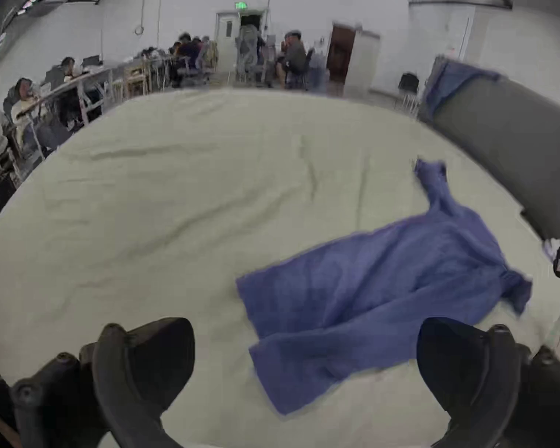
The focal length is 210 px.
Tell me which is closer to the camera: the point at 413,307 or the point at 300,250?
the point at 413,307

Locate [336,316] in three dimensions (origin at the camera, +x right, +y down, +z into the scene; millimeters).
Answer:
(62, 106, 218)

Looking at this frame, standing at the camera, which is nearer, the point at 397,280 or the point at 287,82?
the point at 397,280

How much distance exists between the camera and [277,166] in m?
0.438

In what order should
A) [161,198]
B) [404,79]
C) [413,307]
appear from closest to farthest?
[413,307], [161,198], [404,79]

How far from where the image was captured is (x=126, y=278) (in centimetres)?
22.3

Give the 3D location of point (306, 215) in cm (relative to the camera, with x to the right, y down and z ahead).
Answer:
(4.3, -1.4, 33.8)

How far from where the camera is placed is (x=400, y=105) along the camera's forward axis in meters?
5.535

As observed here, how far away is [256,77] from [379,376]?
4.262 metres

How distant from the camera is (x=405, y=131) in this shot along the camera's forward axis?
0.852m

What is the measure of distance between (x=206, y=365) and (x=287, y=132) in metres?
0.596

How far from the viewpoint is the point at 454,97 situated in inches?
30.40

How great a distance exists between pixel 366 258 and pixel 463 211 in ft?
1.019

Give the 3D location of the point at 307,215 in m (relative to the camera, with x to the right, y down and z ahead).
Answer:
(0.044, -0.014, 0.336)

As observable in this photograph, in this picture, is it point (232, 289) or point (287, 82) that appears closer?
point (232, 289)

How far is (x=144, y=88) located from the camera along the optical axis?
344.2 cm

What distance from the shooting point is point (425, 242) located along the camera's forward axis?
0.943 feet

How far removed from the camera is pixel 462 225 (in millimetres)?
321

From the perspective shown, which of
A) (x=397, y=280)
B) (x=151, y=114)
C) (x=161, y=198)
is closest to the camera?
(x=397, y=280)

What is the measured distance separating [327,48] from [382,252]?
733.0cm

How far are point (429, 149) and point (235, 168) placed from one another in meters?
0.821

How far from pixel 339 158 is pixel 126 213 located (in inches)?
19.01

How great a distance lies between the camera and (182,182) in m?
0.370
